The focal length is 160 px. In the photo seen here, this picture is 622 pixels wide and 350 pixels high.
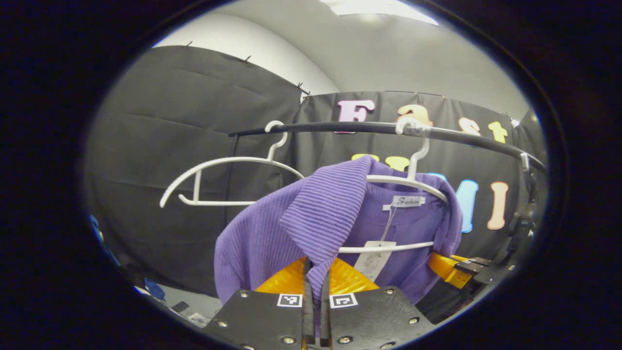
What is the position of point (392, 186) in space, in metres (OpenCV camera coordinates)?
(0.100, 0.012, 0.171)

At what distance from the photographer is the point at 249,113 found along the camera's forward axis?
882mm

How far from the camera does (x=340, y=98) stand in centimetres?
103.1

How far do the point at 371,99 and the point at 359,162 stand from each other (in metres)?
1.06

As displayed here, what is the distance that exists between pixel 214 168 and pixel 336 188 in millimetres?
834

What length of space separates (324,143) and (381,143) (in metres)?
0.37

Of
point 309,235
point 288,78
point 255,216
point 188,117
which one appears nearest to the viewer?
point 309,235

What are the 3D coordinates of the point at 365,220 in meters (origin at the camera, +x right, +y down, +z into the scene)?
(0.065, 0.058, 0.172)

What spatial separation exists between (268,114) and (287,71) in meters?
0.83

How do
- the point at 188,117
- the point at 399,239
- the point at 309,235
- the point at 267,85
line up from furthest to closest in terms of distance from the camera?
the point at 267,85 > the point at 188,117 > the point at 399,239 > the point at 309,235

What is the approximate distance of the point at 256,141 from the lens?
3.073 ft

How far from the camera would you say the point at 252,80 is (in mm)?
860

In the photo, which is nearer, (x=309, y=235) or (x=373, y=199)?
(x=309, y=235)

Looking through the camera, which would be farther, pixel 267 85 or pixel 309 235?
pixel 267 85

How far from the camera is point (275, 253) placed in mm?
135

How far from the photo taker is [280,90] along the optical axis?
3.450 feet

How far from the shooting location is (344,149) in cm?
93.0

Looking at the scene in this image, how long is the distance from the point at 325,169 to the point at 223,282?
190mm

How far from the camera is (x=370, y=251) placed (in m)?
0.16

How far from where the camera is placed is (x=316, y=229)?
0.11 metres

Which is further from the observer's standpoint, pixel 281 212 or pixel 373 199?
pixel 373 199

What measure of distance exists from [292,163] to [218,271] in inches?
37.18

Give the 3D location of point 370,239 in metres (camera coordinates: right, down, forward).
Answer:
(0.074, 0.088, 0.170)
